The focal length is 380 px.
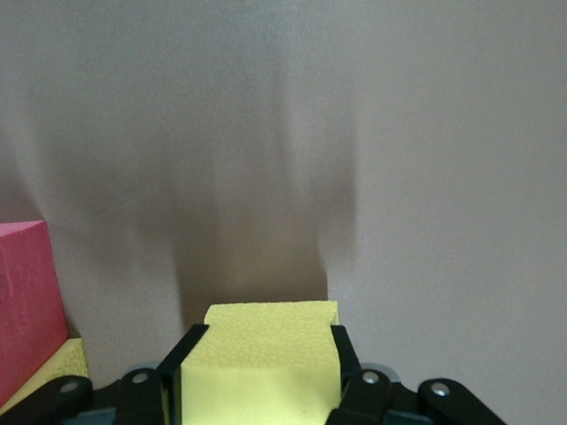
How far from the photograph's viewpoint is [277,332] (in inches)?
5.70

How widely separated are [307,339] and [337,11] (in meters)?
0.14

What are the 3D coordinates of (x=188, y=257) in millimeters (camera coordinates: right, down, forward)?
(-45, 21, 179)

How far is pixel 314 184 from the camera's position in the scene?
0.580 ft

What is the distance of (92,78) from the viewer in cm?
16.2

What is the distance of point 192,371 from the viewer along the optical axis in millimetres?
123

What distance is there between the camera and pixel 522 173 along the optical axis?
183 millimetres

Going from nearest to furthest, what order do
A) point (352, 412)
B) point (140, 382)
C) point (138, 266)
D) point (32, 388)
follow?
point (352, 412) < point (140, 382) < point (32, 388) < point (138, 266)

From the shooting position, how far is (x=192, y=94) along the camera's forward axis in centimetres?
16.6

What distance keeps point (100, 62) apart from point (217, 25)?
52 millimetres

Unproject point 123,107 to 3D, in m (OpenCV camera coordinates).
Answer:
(-0.070, -0.046, 0.165)

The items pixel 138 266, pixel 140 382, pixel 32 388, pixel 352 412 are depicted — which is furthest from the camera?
pixel 138 266

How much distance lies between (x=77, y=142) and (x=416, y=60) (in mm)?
157

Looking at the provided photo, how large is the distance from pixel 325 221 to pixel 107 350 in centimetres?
12.5

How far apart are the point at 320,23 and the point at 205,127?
68 mm

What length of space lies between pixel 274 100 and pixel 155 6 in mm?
63

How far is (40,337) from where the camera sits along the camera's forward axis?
0.530ft

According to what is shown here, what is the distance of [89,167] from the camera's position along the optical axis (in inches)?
6.63

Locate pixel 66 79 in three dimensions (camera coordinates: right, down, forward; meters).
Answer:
(-0.093, -0.057, 0.161)

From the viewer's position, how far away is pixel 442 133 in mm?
177

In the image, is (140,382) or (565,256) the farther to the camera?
(565,256)

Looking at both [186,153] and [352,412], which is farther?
[186,153]

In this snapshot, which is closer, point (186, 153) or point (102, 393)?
point (102, 393)
